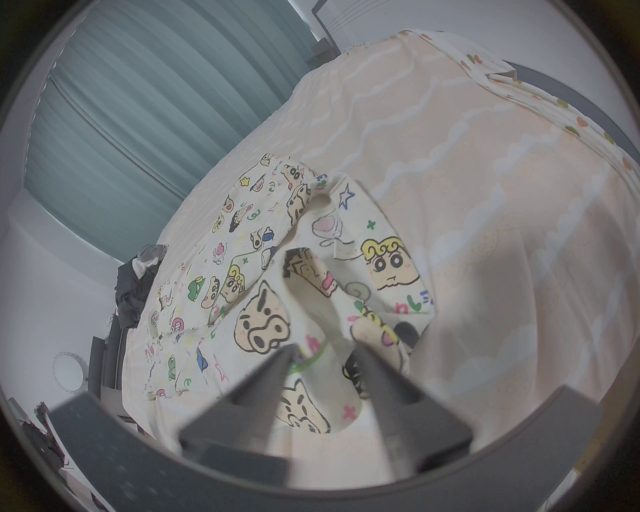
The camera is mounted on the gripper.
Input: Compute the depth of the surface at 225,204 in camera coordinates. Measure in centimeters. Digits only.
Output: 30.1
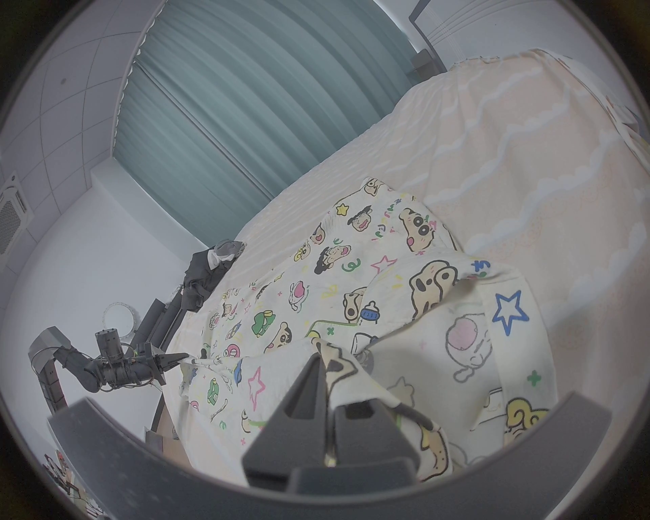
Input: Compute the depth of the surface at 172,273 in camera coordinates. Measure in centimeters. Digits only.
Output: 200.7
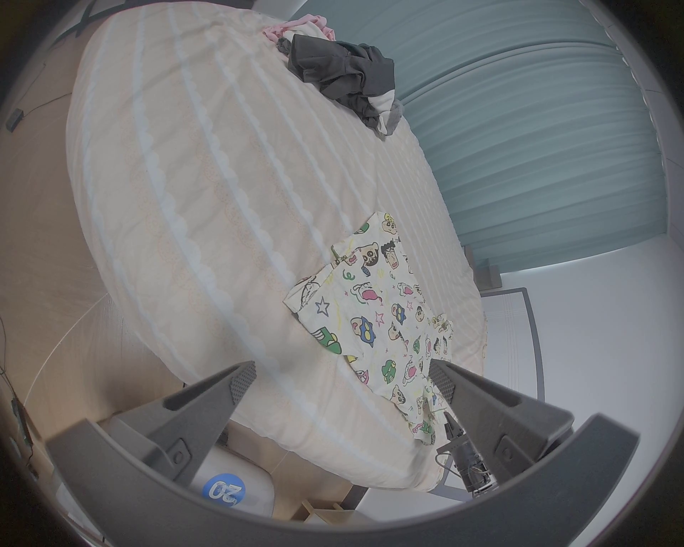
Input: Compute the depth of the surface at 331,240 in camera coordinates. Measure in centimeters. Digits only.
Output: 28.2
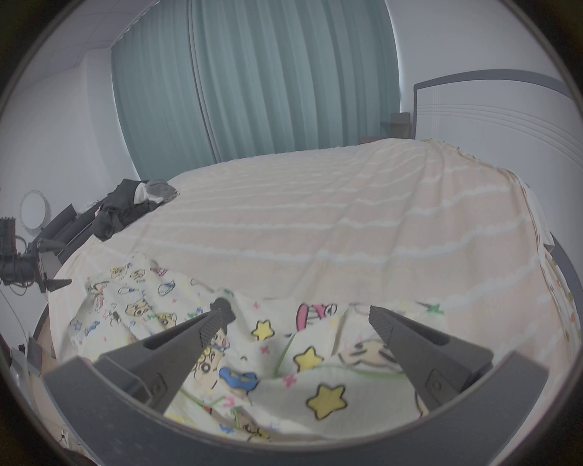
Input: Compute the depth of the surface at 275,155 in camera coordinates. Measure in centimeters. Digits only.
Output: 99.9
